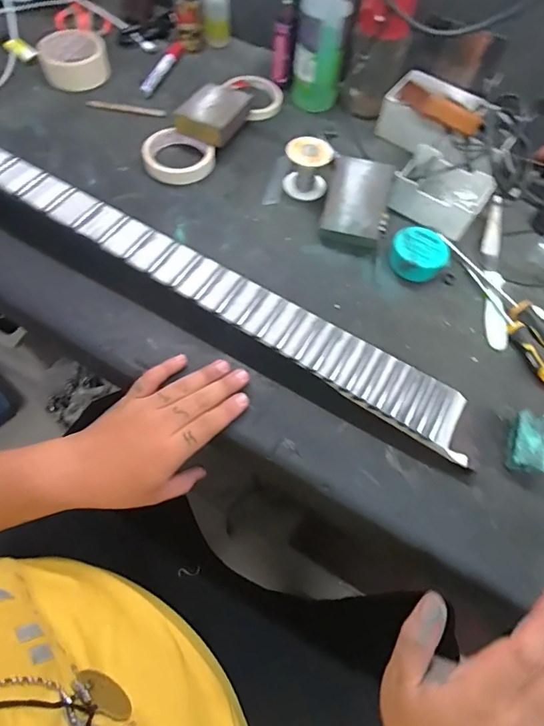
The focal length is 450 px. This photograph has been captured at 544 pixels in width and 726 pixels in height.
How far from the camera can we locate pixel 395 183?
1.865ft

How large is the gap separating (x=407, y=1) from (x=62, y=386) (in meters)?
1.101

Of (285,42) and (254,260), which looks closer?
(254,260)

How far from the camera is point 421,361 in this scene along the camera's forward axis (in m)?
0.494

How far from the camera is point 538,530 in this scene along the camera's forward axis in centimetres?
41.4

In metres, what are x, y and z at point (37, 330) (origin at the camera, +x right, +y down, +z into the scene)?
(-0.270, -0.037, 0.516)

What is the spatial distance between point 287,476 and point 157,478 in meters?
0.696

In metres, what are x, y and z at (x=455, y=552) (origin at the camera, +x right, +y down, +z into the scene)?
(0.161, 0.167, 0.394)

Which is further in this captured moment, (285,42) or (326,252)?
(285,42)

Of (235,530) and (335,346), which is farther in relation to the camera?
(235,530)

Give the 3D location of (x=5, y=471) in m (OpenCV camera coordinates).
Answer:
(-0.236, 0.096, 0.396)

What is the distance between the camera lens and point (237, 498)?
109.2 centimetres

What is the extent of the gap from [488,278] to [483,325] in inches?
2.80

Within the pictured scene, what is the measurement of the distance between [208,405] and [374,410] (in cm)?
16.0

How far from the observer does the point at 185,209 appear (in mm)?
563

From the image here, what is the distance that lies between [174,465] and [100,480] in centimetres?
6.7

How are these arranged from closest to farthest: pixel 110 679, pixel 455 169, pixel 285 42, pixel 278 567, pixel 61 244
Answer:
pixel 110 679
pixel 61 244
pixel 455 169
pixel 285 42
pixel 278 567

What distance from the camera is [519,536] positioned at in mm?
409

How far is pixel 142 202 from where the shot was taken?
0.576 m

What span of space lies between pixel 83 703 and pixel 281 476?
80.9 centimetres

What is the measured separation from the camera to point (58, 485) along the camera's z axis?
403 mm

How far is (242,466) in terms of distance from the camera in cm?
108.2

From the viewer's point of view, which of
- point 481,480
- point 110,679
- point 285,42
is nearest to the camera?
point 110,679
